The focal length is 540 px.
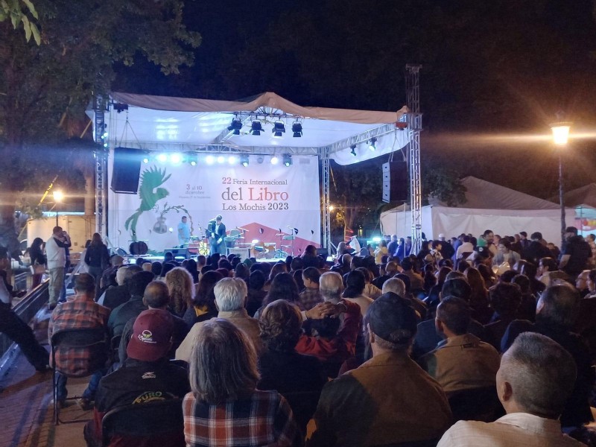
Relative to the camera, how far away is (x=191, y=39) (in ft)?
39.5

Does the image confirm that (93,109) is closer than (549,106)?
Yes

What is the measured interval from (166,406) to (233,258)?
6.48 metres

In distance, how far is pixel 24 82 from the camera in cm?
1015

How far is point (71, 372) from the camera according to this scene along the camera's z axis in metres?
4.48

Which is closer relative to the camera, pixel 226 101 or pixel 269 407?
pixel 269 407

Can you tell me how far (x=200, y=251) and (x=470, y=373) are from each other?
13.1m

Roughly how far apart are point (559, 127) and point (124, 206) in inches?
430

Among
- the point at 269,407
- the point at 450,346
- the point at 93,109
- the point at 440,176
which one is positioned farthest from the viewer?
the point at 440,176

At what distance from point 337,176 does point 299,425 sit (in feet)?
75.0

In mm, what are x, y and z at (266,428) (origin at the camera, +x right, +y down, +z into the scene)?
(-119, 773, 2023)

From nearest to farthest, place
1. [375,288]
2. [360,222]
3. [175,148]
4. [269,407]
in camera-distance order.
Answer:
[269,407] → [375,288] → [175,148] → [360,222]

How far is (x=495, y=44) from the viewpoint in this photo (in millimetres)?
21406

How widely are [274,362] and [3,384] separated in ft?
15.1

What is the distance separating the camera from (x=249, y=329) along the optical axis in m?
3.70

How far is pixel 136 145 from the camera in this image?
15.0 m

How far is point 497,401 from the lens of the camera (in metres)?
2.84

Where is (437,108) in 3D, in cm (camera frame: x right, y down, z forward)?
(566, -466, 2177)

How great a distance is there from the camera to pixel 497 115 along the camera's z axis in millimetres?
22219

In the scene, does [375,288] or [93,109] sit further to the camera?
[93,109]

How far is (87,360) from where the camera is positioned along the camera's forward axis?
177 inches

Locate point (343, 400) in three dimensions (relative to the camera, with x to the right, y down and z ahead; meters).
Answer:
(0.19, 0.72, 2.20)

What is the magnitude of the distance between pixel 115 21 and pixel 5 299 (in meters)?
6.18
